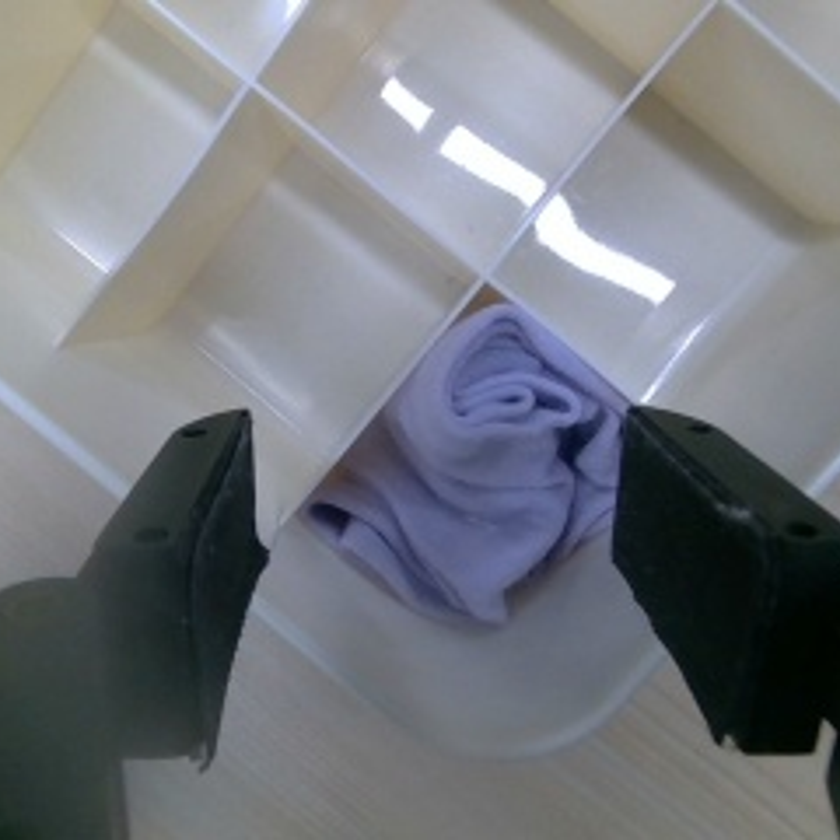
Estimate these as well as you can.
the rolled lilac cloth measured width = 0.062 meters
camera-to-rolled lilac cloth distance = 0.157 meters
